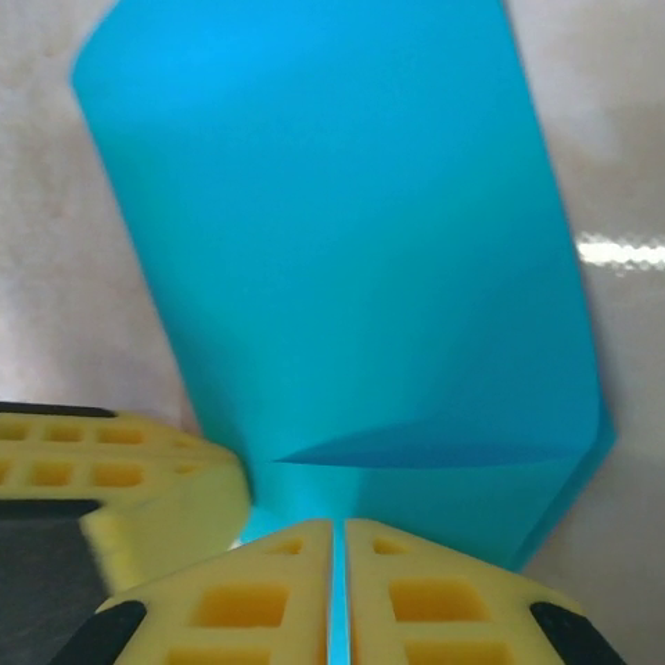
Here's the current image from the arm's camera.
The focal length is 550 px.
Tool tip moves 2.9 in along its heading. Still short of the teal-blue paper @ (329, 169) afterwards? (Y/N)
N

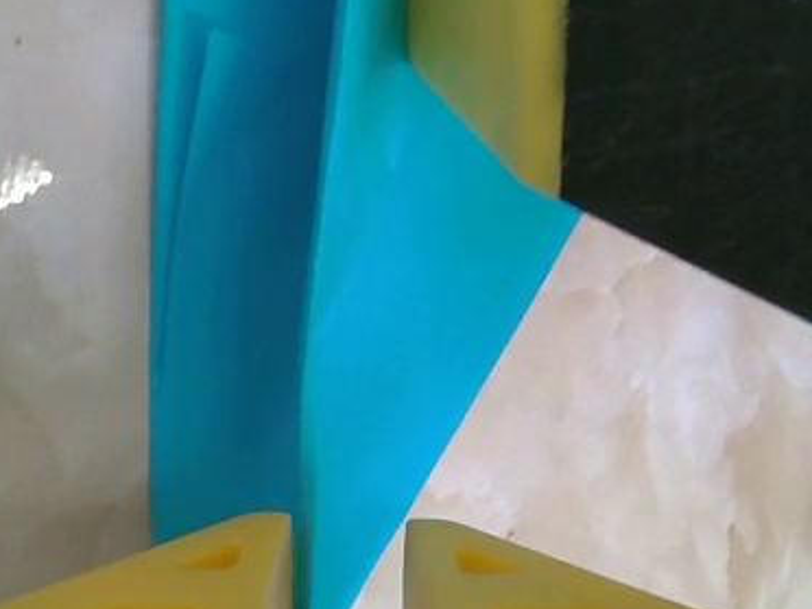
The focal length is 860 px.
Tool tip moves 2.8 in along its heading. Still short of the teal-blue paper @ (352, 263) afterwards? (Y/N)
N

